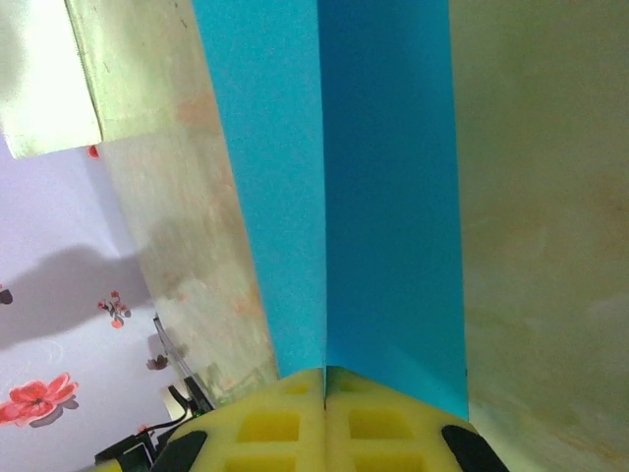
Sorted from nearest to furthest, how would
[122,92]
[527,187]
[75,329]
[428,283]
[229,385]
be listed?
1. [527,187]
2. [428,283]
3. [122,92]
4. [229,385]
5. [75,329]

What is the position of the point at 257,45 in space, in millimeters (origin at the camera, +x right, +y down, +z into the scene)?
(-17, -54, 109)

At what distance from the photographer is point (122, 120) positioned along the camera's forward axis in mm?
317

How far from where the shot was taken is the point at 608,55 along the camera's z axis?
0.05 metres

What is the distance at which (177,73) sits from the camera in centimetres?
17.2

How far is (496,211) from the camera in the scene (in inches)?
2.59

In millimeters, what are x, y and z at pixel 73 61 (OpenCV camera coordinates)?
(-244, -175, 378)

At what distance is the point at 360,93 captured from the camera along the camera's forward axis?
80mm

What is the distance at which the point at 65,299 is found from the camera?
2.103 feet

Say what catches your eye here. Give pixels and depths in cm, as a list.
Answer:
- sheet [387,188]: 8.3 cm

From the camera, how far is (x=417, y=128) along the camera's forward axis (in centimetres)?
7.3

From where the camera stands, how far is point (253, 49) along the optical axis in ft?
0.37

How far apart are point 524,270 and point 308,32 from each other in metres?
0.07

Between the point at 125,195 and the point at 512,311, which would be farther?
the point at 125,195

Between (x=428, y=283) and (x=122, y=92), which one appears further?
(x=122, y=92)

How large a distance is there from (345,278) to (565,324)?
5.5 cm

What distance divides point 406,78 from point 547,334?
0.171ft

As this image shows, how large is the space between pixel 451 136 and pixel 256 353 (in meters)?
0.18
